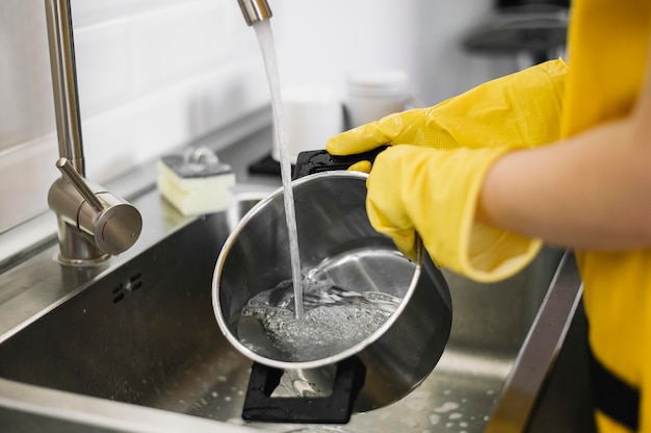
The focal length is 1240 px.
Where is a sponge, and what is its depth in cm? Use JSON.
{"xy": [196, 181], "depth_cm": 133.2}
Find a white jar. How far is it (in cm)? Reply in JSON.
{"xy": [309, 119], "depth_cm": 153.3}
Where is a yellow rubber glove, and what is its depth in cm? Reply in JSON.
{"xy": [473, 116], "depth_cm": 110.9}
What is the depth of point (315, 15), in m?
1.877
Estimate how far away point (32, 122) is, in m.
1.247
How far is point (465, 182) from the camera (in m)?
0.882
